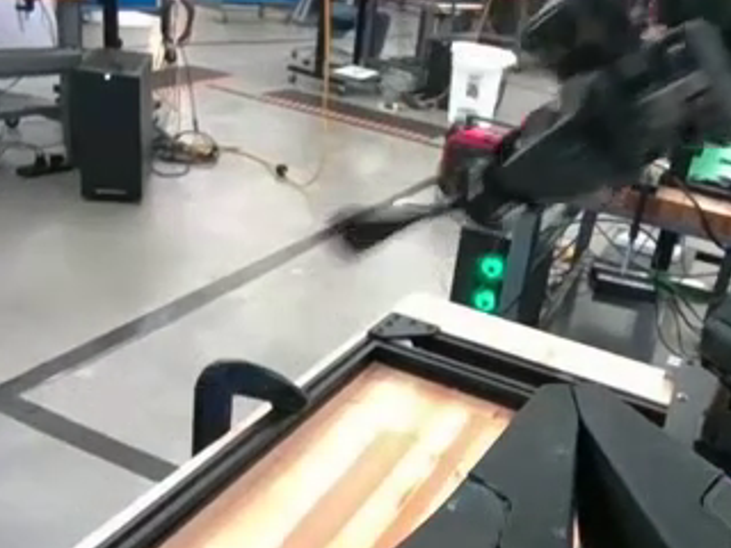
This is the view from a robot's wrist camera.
Question: How far does the spot at pixel 659,195 lie from the point of view of this shot? Use a full sentence.
Answer: The spot at pixel 659,195 is at a depth of 1.62 m.

Question: What's the depth of the spot at pixel 49,359 in this frame? Use a full sentence.
Answer: From the lens, the spot at pixel 49,359 is about 2.40 m away.

Question: Which is the more faraway one, the spot at pixel 668,343 or the spot at pixel 675,101? Use a full sentence.
Answer: Out of the spot at pixel 668,343 and the spot at pixel 675,101, the one further from the camera is the spot at pixel 668,343.

Question: If you stretched a string from the spot at pixel 675,101 straight to the spot at pixel 668,343, how long would it be? Use a full sentence.
Answer: Between the spot at pixel 675,101 and the spot at pixel 668,343, the distance is 2.35 m.

